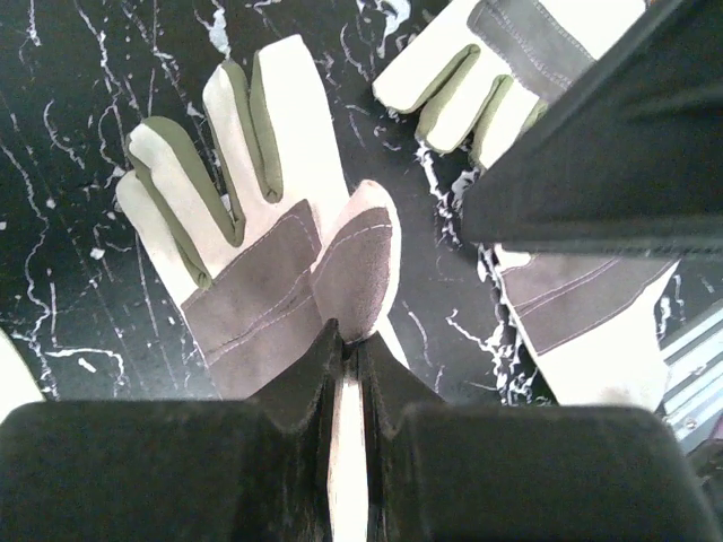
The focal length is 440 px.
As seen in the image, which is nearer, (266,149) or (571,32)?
(266,149)

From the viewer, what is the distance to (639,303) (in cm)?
35.8

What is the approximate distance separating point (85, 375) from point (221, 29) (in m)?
0.23

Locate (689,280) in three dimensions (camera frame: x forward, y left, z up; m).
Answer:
(0.422, -0.325, -0.005)

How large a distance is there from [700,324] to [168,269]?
0.48 m

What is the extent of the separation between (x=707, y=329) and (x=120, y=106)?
1.774 feet

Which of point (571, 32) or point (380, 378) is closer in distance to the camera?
point (380, 378)

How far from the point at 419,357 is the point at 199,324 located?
0.16 m

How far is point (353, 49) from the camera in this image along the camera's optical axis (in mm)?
306

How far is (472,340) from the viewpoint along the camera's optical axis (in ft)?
1.12

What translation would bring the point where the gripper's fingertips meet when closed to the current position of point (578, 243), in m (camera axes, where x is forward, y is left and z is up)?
(-0.062, -0.045, 0.025)

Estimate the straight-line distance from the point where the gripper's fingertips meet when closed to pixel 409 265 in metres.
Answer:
0.18

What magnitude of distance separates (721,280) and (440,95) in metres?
0.36

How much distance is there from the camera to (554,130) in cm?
8.8

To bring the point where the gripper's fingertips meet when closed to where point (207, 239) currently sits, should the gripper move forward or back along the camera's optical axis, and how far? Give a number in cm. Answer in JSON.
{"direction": "forward", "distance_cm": 8.3}

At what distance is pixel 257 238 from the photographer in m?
0.23

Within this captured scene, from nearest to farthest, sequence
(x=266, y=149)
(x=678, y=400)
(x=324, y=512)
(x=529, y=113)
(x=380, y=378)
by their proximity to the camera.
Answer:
1. (x=324, y=512)
2. (x=380, y=378)
3. (x=266, y=149)
4. (x=529, y=113)
5. (x=678, y=400)

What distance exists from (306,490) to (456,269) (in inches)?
11.41

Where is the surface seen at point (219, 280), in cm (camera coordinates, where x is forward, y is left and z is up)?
(23.3, 7.0, -0.3)

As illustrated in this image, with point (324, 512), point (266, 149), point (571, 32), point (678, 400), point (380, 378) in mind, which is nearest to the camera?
point (324, 512)

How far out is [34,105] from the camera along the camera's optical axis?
0.24 metres

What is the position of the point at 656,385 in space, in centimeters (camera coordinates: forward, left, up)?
(37.0, -25.7, -9.4)

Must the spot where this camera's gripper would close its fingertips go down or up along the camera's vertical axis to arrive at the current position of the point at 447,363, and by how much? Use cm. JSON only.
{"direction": "down", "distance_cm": 4.8}

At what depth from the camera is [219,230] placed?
0.23 m

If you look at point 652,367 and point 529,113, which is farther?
point 652,367

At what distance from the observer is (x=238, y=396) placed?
240mm

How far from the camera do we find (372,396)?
8.3cm
